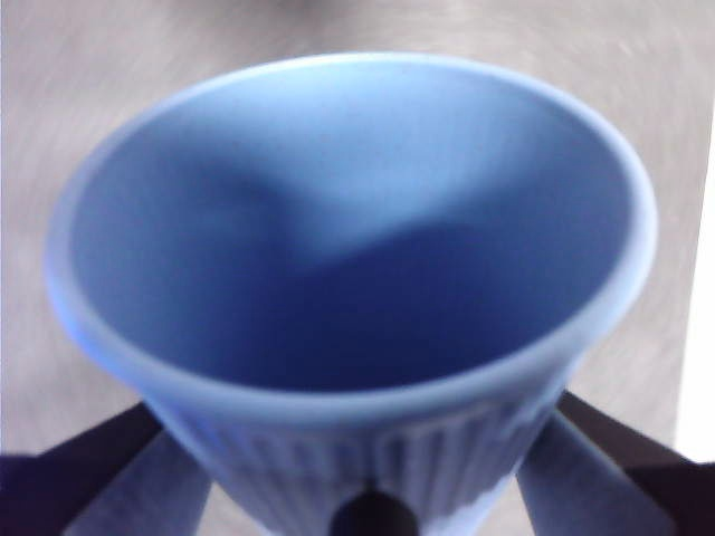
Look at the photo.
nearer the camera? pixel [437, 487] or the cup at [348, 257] That would be pixel [437, 487].
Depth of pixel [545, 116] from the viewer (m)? Roughly 0.090 m from the viewpoint.
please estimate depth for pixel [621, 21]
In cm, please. Pixel [621, 21] sits about 39.7 cm away.
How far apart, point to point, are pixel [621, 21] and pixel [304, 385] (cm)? About 40.6 cm.
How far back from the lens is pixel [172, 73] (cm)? I'd say 18.6 cm.
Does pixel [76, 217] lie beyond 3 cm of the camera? Yes
